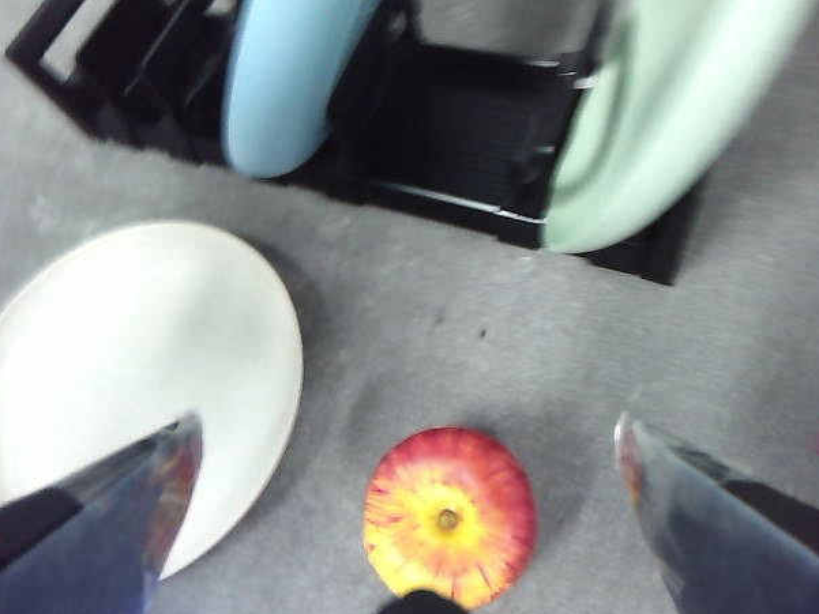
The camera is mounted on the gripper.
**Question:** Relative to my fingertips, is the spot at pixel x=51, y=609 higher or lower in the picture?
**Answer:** The spot at pixel x=51, y=609 is lower in the picture.

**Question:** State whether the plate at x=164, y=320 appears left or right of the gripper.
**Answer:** Left for the plate at x=164, y=320.

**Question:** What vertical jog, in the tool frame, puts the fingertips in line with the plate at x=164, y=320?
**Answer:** The gripper should go 6.0 cm down.

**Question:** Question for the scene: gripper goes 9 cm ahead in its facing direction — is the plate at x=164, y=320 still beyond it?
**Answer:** yes

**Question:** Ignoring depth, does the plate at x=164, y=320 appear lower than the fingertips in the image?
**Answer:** No.

